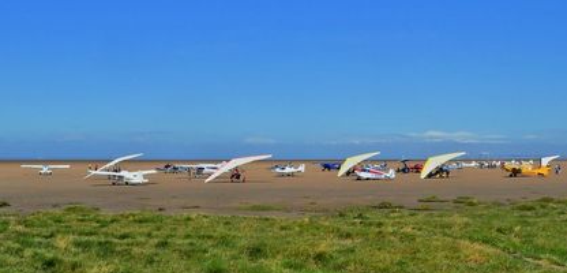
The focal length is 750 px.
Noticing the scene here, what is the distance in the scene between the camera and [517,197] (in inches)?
2026

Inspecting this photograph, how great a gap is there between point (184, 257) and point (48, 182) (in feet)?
207

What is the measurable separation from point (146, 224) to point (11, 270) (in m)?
11.1

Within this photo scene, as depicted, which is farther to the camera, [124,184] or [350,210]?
[124,184]

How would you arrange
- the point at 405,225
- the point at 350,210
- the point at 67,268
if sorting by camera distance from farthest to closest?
the point at 350,210 > the point at 405,225 > the point at 67,268

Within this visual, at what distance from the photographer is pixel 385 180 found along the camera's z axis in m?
79.9

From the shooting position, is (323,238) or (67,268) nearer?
(67,268)

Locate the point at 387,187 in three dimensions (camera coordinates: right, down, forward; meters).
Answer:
(8.99, 4.42, 64.76)

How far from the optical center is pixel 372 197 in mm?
51013

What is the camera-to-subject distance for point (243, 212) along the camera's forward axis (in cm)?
3682

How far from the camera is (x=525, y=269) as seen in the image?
621 inches

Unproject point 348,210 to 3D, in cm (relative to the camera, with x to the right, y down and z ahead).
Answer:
(324, 373, 3756)

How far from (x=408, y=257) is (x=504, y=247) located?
3936 mm

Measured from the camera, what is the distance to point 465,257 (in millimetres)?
16823

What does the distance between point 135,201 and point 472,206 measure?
65.6 ft

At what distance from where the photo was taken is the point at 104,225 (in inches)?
997

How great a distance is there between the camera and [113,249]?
60.8ft

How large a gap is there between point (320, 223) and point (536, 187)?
4461cm

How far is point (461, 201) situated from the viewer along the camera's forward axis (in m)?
45.7

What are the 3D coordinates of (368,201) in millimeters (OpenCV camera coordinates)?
(5288, 4032, 46575)

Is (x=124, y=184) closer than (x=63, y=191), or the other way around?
(x=63, y=191)

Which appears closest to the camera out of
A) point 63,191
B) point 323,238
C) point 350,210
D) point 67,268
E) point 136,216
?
point 67,268

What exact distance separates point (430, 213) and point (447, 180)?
1818 inches
